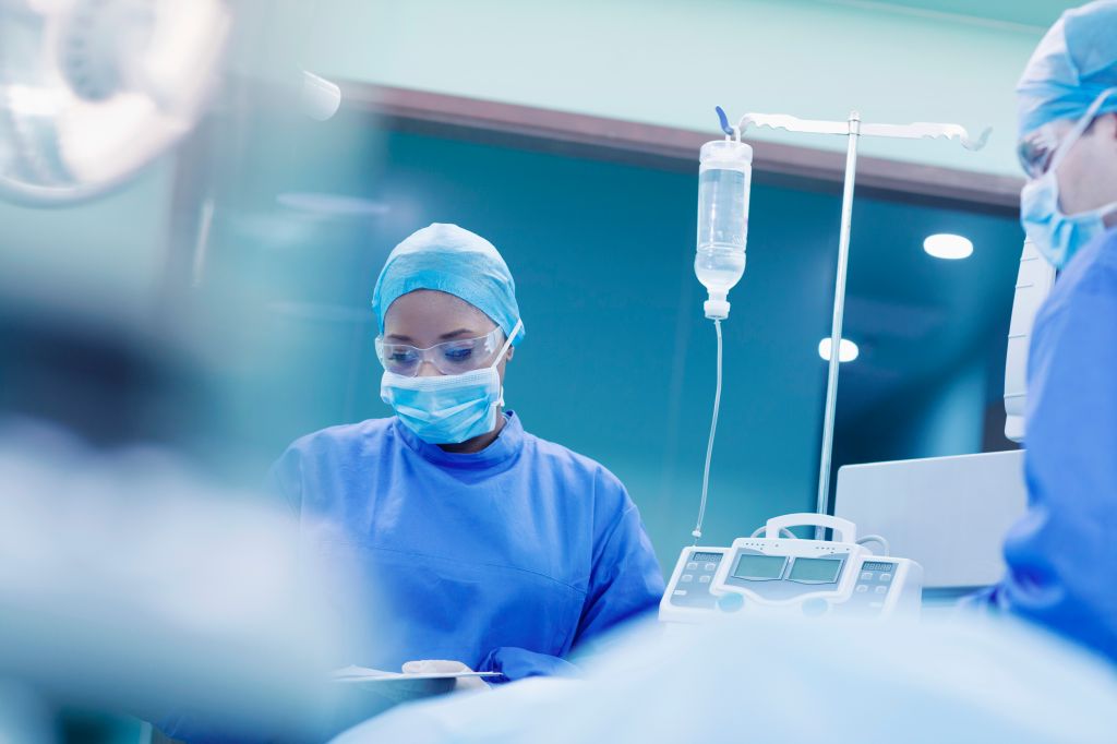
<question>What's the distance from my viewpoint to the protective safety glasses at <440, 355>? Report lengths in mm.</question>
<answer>2553 millimeters</answer>
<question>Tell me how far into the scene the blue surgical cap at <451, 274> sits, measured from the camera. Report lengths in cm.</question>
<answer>253.6 centimeters</answer>
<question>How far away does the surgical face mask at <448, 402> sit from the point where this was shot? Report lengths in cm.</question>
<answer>253.2 centimeters</answer>
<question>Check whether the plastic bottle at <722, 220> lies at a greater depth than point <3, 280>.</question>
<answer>yes</answer>
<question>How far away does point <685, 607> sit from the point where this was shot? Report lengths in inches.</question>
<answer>90.3 inches</answer>
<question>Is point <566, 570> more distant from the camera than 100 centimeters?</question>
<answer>yes</answer>
